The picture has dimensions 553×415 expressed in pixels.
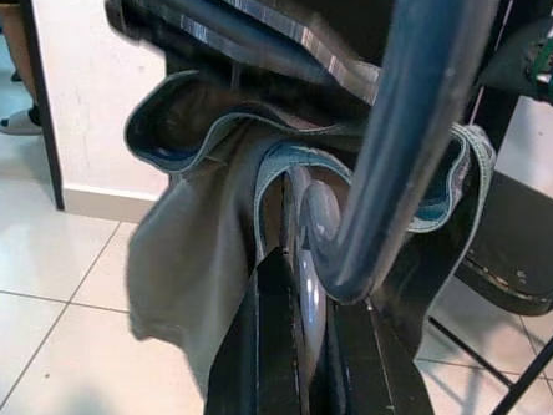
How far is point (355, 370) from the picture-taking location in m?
0.07

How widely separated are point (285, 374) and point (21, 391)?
102.2 cm

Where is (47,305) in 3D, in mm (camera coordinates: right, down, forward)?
(-493, 212, 1066)

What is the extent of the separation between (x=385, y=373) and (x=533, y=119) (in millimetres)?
1154

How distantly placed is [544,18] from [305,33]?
1.03m

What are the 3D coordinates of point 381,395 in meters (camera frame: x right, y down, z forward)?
(0.014, 0.025, 0.067)

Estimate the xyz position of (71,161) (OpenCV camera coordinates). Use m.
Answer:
(-0.513, -0.115, 1.238)

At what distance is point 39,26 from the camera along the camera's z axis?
3.472 ft

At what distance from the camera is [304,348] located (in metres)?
0.07

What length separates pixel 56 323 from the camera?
1034 mm

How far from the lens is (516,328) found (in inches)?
44.01

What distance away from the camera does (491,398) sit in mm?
976

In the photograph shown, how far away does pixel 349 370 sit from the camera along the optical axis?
0.07m

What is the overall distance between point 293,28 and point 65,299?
44.33 inches

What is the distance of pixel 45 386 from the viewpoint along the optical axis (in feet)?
3.04

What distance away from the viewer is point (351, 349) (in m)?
0.07

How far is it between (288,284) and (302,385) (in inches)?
0.64
